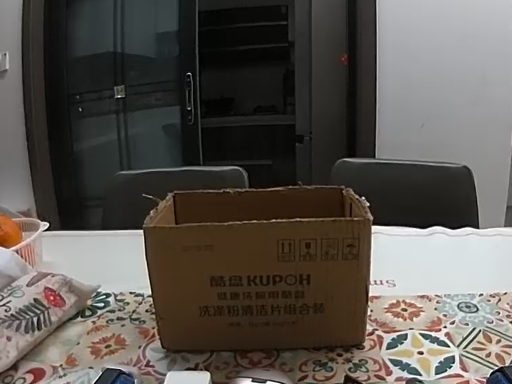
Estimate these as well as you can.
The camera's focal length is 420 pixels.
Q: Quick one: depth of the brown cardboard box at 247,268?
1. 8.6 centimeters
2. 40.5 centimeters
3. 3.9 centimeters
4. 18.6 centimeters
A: 2
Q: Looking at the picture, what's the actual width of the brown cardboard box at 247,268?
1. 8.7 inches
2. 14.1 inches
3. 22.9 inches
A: 1
